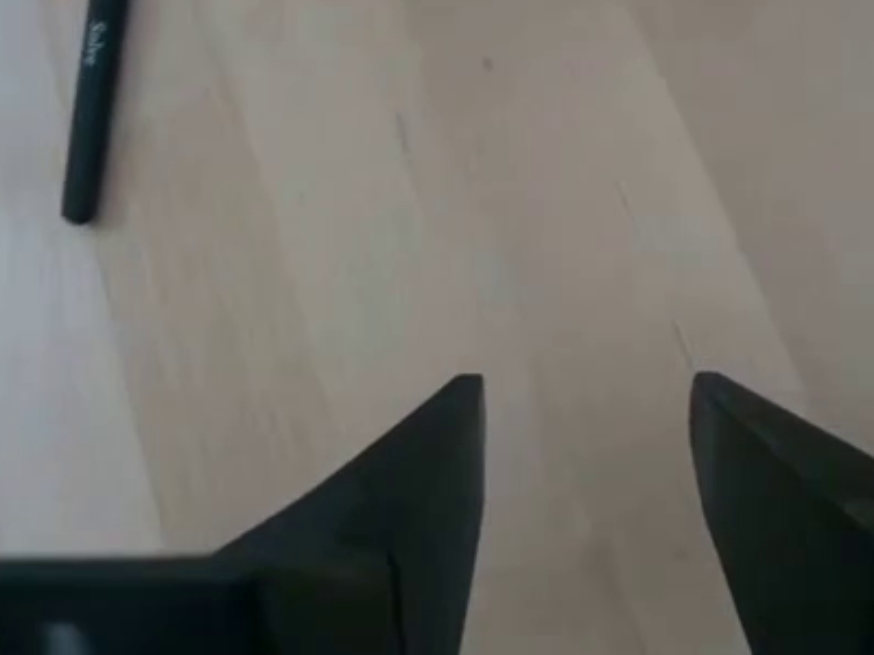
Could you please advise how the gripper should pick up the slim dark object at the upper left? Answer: Close the jaws gently across its narrow width, keeping them clear of the surface beneath.
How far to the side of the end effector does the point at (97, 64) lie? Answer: left: 12.3 cm
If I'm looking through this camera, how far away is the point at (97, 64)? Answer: 18.3 cm
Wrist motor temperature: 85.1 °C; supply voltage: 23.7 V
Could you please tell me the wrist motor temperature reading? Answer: 85.1 °C
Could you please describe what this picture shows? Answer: Two dark gripper jaws are held open over a light wooden surface, with a slim black stick-like object bearing pale lettering at the upper left.
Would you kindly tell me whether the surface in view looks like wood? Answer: Yes, it has the look of pale wood with visible grain.
